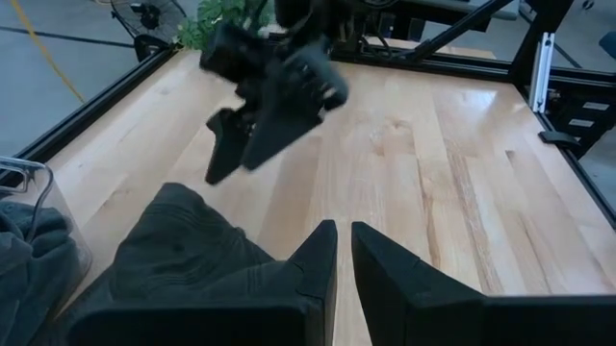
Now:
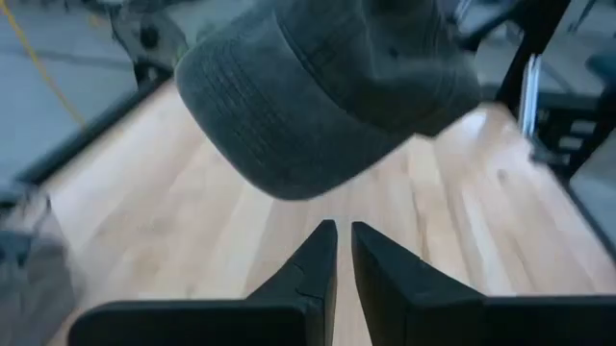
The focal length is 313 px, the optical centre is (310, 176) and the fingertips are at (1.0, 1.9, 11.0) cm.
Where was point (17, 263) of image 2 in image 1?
[23, 237]
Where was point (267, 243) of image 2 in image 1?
[272, 216]
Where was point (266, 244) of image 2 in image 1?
[271, 217]
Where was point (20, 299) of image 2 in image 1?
[27, 270]
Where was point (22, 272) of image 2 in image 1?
[27, 245]
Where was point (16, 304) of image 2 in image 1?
[23, 275]
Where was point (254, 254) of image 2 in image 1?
[261, 226]
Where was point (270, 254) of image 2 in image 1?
[276, 228]
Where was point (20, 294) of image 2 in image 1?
[26, 266]
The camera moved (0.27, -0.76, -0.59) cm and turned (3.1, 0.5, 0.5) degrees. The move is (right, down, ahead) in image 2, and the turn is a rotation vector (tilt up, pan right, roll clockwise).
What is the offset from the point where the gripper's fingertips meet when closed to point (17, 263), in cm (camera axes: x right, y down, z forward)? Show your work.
Same point in image 1: (23, 237)
Lens distortion: small
Without the rotation = (23, 237) rotated by (-3.1, -0.5, -0.5) degrees = (15, 258)
Parallax in y = 258 - 263 = -5 px, too small to triangulate
Depth ≈ 23.0 cm
Right of the camera ≈ -21.8 cm
Down from the camera ≈ 6.5 cm
Offset = (right, down, depth) - fingertips = (-21.8, 6.5, 23.0) - (1.0, 1.9, 11.0) = (-22.8, 4.6, 12.0) cm
Would the fingertips close on that exact spot? no
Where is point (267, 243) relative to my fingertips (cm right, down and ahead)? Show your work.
Same point in image 1: (272, 216)
Lens distortion: small
Without the rotation = (272, 216) rotated by (-3.1, -0.5, -0.5) degrees = (269, 234)
Parallax in y = 234 - 243 = -9 px, too small to triangulate
Depth ≈ 36.0 cm
Right of the camera = (x - centre x) × depth / focal length = (267 - 310) × 36.0 / 313 = -4.9 cm
Down from the camera = (y - centre y) × depth / focal length = (243 - 176) × 36.0 / 313 = 7.7 cm
Offset = (right, down, depth) - fingertips = (-4.9, 7.7, 36.0) - (1.0, 1.9, 11.0) = (-5.9, 5.8, 25.0) cm
Would the fingertips close on that exact spot? no
